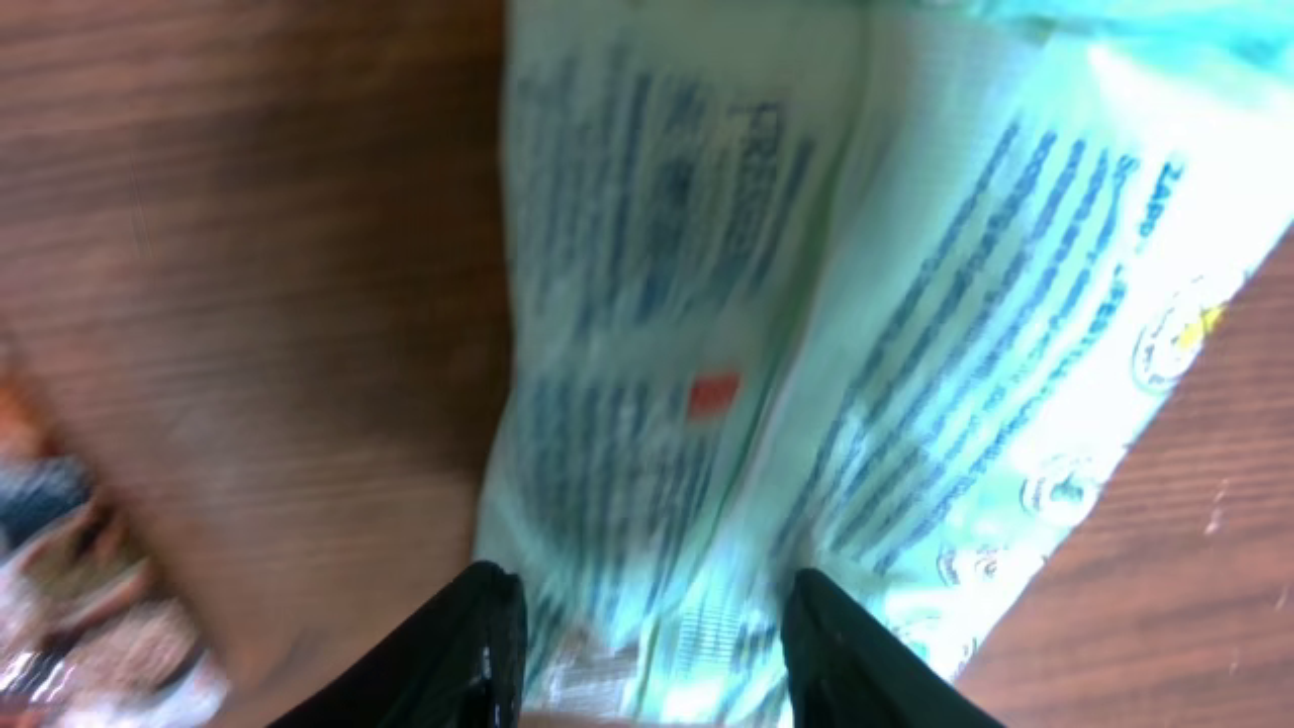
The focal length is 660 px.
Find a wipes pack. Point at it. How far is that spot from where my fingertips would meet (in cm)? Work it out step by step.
Where the fingertips would meet: at (643, 598), depth ~ 9.5 cm
Wipes pack: at (896, 223), depth ~ 8.1 cm
Ahead = object depth - fingertip depth = 8.1 - 9.5 = -1.4 cm
Right of the fingertips ~ 3.2 cm
Down from the fingertips ~ -5.1 cm
Total distance = sqrt(ahead**2 + right**2 + down**2) = sqrt((-1.4)**2 + 3.2**2 + (-5.1)**2) = 6.2 cm
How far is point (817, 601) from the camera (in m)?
0.082
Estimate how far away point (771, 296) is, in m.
0.086
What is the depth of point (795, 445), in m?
0.094
